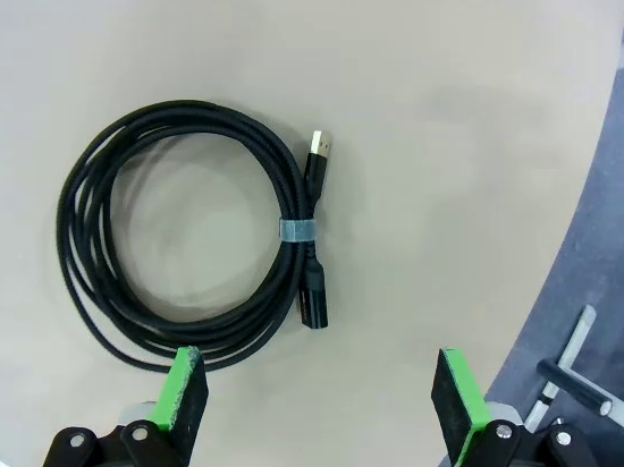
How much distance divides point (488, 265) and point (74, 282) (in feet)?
0.800

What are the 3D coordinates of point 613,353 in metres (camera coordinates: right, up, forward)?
(1.132, -0.426, 1.195)

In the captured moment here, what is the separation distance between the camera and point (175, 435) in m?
0.098

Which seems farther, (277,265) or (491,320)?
(491,320)

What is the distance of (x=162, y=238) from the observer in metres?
0.214

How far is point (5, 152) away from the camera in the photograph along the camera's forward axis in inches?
7.99

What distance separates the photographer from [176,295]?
0.216 m

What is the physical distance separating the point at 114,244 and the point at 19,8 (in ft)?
0.608

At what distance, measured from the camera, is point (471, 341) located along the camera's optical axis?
231mm

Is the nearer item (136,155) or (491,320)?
(136,155)

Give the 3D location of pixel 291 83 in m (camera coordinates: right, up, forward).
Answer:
(-0.011, 0.083, 0.215)

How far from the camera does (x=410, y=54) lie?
219mm

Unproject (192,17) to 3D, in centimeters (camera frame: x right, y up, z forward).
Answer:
(-6.8, 12.6, 20.9)

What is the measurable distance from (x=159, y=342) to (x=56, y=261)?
0.082 metres

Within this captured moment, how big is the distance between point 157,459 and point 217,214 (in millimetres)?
150

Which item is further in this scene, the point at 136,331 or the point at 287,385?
the point at 287,385

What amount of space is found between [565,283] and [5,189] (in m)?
1.405

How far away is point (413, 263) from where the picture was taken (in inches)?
8.87

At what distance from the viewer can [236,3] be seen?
211 mm

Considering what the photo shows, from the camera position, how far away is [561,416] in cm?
119.5

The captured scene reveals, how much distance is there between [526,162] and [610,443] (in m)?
1.777
